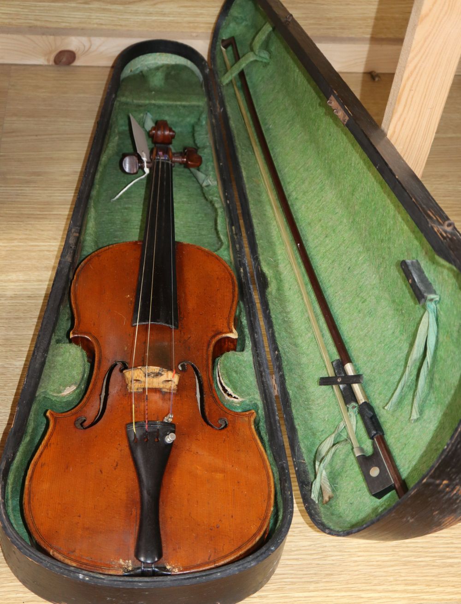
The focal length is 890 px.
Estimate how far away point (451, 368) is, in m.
0.763
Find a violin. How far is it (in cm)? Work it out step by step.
Location: (150, 407)
Edges: (143, 574), (161, 121)
Size in pixels = √((161 - 143)² + (574 - 121)²) = 453 px
Real size ≈ 41.7 cm
Distance from the camera = focal length × real size / size in pixels = 890 × 41.7 / 453 = 81.9 cm
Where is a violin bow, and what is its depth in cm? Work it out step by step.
Location: (344, 374)
Edges: (221, 40), (384, 493)
Size in pixels = √((384 - 221)² + (493 - 40)²) = 481 px
Real size ≈ 47.5 cm
Distance from the camera = focal length × real size / size in pixels = 890 × 47.5 / 481 = 87.9 cm
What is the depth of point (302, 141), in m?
1.095
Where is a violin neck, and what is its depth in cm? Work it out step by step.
Location: (158, 252)
Edges: (155, 322), (162, 155)
Size in pixels = √((162 - 155)² + (322 - 155)²) = 167 px
Real size ≈ 18.2 cm
Distance from the camera = focal length × real size / size in pixels = 890 × 18.2 / 167 = 97.0 cm
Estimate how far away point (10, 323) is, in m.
1.055
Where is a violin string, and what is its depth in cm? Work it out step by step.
Location: (138, 304)
Edges: (133, 432), (155, 164)
Size in pixels = √((155 - 133)² + (432 - 164)²) = 269 px
Real size ≈ 28.0 cm
Distance from the camera = focal length × real size / size in pixels = 890 × 28.0 / 269 = 92.6 cm
